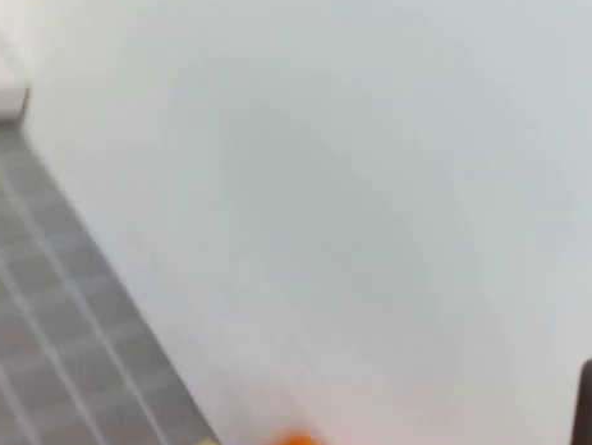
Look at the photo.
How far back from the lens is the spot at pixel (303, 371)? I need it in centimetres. 52.1
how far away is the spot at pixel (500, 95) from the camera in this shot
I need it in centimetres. 36.5
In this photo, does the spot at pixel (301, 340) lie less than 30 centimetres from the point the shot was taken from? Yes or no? No
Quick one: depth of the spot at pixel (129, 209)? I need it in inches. 24.7
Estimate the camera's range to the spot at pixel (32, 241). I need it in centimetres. 60.1
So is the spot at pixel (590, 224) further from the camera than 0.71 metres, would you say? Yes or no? No
